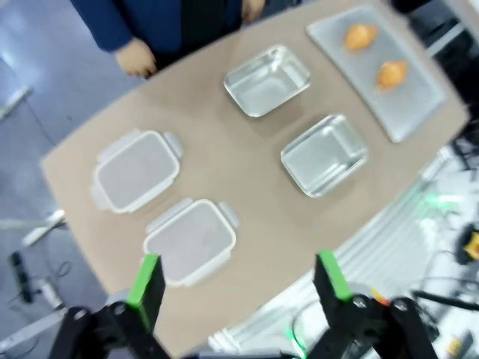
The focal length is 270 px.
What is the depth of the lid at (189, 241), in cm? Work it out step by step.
Actual span ≈ 16.1 cm
Edge pixels: (168, 212), (211, 271)
Apparent span = √((211 − 168)² + (271 − 212)²) = 73 px
Distance = focal length × actual span / apparent span = 270 × 16.1 / 73 = 59.5 cm
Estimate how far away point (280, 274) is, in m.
0.581
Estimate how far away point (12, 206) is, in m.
1.364
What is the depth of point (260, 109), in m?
0.624
